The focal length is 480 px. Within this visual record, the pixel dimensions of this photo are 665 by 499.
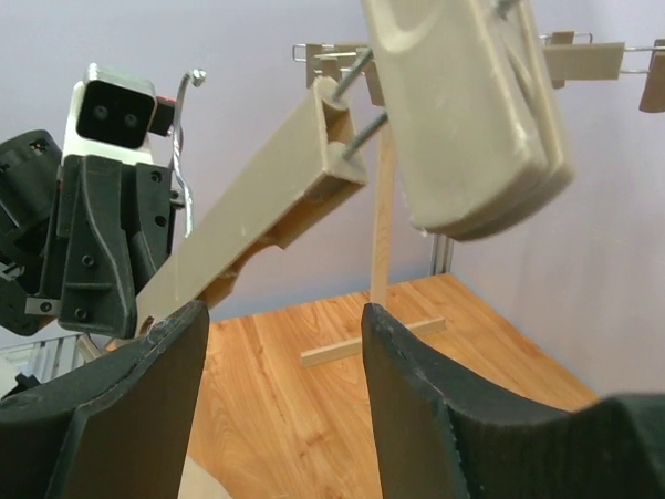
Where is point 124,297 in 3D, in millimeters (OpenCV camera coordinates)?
(-96, 22, 213)

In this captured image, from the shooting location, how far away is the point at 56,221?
0.880 feet

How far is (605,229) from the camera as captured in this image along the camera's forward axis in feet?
2.194

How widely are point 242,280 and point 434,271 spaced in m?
0.424

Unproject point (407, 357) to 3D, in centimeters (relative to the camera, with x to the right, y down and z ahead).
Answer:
(1.5, 2.2, 9.9)

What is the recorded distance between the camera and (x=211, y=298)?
0.508 feet

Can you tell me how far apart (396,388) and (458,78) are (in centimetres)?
5.8

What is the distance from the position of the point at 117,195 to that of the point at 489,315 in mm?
775

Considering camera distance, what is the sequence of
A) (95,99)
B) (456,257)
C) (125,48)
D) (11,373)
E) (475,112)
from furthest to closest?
1. (456,257)
2. (125,48)
3. (11,373)
4. (95,99)
5. (475,112)

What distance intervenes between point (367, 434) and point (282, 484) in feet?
0.449

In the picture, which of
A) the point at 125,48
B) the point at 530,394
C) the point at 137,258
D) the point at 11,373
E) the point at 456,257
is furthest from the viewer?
the point at 456,257

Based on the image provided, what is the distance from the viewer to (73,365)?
76.0 cm

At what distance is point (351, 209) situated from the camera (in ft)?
3.031

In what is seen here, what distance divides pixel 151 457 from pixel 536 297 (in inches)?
32.10

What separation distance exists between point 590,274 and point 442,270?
369mm

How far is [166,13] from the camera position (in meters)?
0.671

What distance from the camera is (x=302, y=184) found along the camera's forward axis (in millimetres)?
104

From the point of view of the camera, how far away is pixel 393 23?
0.078 m

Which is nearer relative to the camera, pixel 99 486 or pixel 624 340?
pixel 99 486

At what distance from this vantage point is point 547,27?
707 millimetres

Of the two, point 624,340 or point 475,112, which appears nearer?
point 475,112

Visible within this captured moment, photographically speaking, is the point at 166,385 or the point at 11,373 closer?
the point at 166,385

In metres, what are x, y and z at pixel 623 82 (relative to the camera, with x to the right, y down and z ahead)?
(0.362, -0.209, 0.613)
